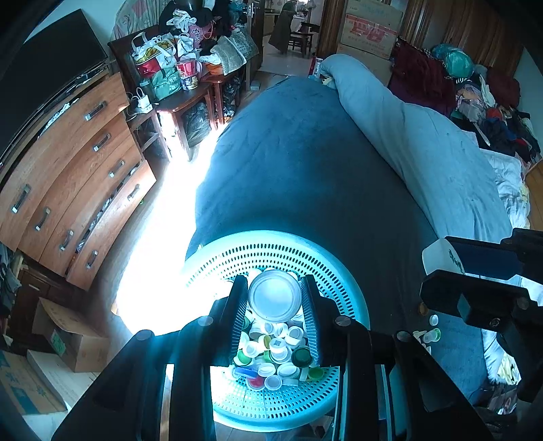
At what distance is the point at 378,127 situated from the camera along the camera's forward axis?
0.630 m

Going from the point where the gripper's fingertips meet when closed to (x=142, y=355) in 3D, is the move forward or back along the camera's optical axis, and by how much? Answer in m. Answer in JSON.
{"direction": "back", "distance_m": 0.072}

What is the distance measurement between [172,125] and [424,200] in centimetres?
116.4

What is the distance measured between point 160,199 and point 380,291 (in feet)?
3.522

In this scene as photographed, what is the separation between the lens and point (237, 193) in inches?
18.78

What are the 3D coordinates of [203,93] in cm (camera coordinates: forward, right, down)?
(95.5, -38.5, -78.1)

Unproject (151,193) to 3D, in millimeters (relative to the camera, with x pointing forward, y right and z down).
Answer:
(1018, -666, -209)

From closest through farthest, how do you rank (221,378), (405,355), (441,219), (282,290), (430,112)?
(405,355)
(282,290)
(221,378)
(441,219)
(430,112)

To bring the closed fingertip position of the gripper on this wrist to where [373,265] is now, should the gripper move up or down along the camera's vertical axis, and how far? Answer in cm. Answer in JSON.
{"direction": "down", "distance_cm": 4.2}

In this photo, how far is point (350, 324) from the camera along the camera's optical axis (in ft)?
0.252

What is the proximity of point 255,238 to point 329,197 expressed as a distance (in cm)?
27.2

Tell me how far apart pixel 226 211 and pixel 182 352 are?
404 millimetres

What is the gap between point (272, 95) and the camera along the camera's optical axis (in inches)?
29.03

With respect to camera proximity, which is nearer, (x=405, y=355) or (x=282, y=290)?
(x=405, y=355)

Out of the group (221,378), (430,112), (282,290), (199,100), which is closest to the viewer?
(282,290)

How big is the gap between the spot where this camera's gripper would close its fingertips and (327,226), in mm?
354

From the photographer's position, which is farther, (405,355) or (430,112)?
(430,112)

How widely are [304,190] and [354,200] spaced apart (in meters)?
0.136

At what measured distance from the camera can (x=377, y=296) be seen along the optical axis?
390mm

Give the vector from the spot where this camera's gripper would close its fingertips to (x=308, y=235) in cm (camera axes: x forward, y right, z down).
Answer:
(31.2, 8.0, -2.4)

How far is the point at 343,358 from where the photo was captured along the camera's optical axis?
0.065 m

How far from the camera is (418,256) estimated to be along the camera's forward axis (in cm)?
45.2

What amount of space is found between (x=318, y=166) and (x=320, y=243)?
0.774 feet

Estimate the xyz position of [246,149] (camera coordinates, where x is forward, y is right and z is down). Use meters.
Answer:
(0.552, -0.069, -0.228)

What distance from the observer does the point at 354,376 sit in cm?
5.1

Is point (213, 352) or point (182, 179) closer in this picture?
point (213, 352)

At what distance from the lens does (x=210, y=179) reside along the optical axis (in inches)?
19.29
